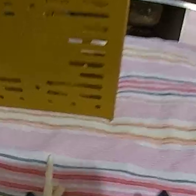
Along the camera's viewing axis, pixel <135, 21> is 1008 millimetres out.
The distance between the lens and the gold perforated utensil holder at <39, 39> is 180 millimetres.
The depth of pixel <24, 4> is 163 millimetres.
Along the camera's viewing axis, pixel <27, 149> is 174 millimetres out.
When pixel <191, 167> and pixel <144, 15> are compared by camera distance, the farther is pixel <144, 15>.
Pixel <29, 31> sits 176 millimetres from the camera.
